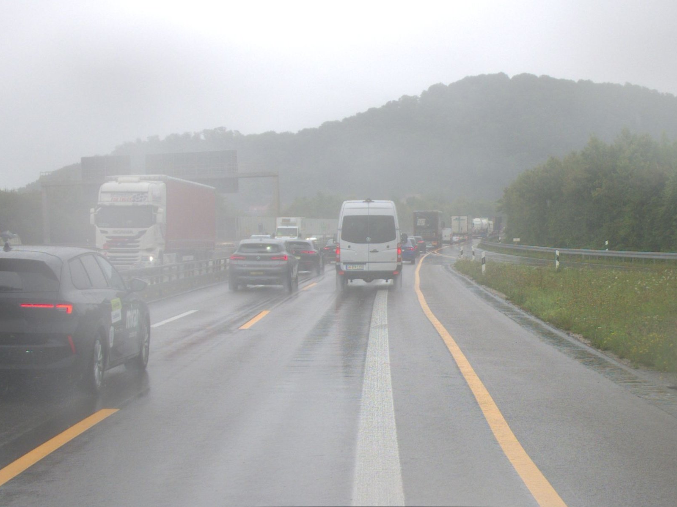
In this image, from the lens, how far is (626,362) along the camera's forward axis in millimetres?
18974

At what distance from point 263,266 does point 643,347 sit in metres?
21.9

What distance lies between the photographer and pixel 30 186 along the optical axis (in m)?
12.8

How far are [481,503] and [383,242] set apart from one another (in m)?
33.3

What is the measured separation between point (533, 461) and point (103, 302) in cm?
469

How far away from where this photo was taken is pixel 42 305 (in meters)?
12.8

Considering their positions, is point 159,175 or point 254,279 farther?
point 159,175

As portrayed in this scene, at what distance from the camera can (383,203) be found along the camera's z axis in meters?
41.9

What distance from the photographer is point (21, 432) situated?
1276 cm

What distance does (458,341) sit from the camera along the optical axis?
71.1ft

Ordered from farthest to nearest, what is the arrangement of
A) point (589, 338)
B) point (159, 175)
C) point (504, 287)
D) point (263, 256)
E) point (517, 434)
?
point (159, 175) → point (504, 287) → point (263, 256) → point (589, 338) → point (517, 434)

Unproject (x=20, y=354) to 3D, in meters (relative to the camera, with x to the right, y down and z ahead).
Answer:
(-2.76, 0.87, 12.65)

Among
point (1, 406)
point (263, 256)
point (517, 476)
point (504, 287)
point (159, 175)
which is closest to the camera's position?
point (517, 476)

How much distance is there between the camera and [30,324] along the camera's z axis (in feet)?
42.0

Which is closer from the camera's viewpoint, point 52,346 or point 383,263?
point 52,346

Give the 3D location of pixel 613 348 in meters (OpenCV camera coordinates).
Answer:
(4.01, 1.38, 21.09)

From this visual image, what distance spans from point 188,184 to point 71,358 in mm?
48889

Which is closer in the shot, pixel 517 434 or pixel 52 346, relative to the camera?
pixel 517 434

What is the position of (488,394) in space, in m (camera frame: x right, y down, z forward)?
(1.51, 1.42, 14.65)

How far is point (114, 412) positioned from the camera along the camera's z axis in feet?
42.2

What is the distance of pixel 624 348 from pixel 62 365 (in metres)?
9.73

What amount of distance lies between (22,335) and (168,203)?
45.7m

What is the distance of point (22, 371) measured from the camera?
41.9 feet
